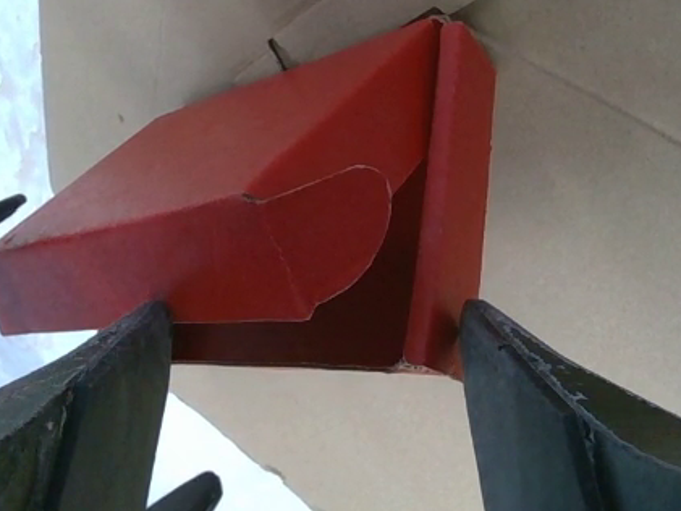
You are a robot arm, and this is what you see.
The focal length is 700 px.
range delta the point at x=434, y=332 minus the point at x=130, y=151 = -0.064 m
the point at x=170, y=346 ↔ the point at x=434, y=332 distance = 0.053 m
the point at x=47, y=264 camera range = 0.168 m
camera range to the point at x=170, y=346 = 0.142 m
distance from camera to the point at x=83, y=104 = 0.287 m
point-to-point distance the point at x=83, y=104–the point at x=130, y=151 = 0.099 m
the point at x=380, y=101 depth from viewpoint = 0.149 m
